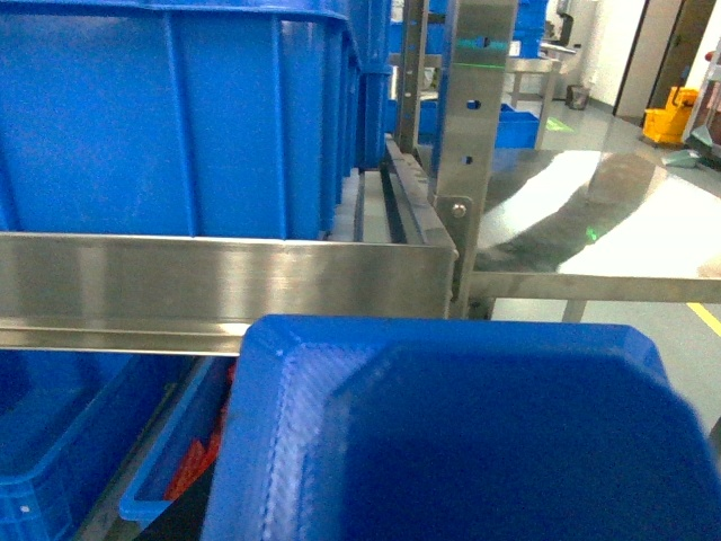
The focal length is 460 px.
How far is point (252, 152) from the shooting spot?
0.998 feet

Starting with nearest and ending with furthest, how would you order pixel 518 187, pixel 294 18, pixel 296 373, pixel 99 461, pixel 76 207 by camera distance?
pixel 296 373 → pixel 294 18 → pixel 76 207 → pixel 99 461 → pixel 518 187

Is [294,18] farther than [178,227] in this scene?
No

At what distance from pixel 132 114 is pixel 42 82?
5.6cm

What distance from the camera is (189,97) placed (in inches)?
11.42

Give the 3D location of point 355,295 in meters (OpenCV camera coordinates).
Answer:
(-0.012, 0.011, 0.338)

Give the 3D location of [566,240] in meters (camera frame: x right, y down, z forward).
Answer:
(0.285, -0.060, 0.668)

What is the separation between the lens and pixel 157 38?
0.905ft

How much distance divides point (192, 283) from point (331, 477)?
307 millimetres

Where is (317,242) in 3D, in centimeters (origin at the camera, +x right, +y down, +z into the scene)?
(-3.9, -2.7, 32.2)

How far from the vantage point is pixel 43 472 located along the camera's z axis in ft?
2.033

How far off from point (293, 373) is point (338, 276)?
0.269 m

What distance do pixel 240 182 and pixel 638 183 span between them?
0.889 m

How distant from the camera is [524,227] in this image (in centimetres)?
71.0

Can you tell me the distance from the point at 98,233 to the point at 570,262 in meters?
0.541

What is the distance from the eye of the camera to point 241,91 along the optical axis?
28.9 cm

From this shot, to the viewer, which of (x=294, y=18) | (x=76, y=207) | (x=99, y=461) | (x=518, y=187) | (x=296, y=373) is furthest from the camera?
(x=518, y=187)

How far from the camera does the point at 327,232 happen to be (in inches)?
13.78

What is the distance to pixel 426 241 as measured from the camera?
0.335 m

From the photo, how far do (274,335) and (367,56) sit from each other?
759 mm

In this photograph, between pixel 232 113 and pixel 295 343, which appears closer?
pixel 295 343

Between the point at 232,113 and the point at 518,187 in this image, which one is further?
the point at 518,187

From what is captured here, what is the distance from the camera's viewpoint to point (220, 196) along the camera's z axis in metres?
0.317
